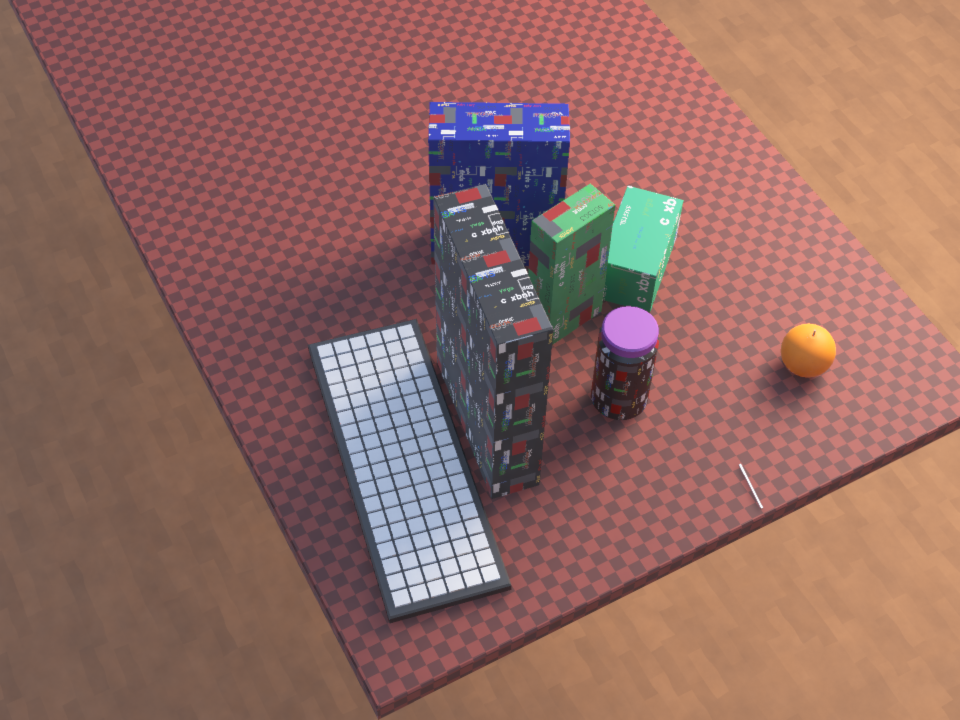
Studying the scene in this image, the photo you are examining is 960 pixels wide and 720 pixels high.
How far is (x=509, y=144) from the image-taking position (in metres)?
1.547

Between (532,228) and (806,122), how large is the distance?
5.224 ft

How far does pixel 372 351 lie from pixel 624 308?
0.984 feet

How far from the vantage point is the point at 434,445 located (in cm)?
154.8

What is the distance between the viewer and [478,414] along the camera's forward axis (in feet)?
4.836

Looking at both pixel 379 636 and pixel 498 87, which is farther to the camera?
pixel 498 87

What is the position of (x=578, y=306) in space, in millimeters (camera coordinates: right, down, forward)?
(113, -61, 1627)

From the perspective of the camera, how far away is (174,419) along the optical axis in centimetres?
249.9

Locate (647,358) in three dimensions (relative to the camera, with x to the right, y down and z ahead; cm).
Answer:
(17.6, -0.2, 149.8)

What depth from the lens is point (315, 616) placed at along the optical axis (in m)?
2.284

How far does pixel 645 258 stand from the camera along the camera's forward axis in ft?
5.367

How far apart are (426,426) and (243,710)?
84.2cm

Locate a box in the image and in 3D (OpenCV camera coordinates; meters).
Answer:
[491,339], at (0.011, -0.019, 1.317)

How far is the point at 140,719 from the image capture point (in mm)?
2181

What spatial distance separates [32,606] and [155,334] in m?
0.560

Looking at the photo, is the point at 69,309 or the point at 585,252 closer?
the point at 585,252

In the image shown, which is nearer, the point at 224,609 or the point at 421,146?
the point at 421,146

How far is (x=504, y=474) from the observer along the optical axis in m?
1.495
